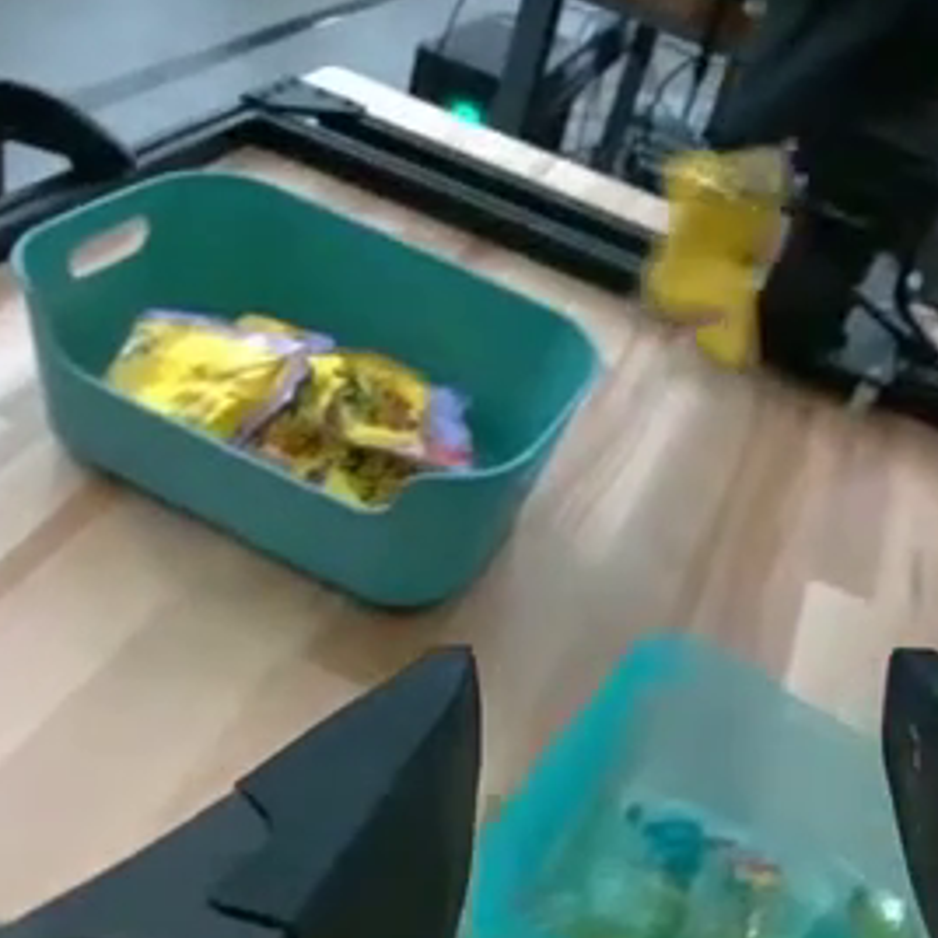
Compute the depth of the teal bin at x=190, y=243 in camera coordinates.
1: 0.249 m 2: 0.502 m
2: 0.502 m
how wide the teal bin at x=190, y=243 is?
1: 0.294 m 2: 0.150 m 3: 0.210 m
3: 0.210 m
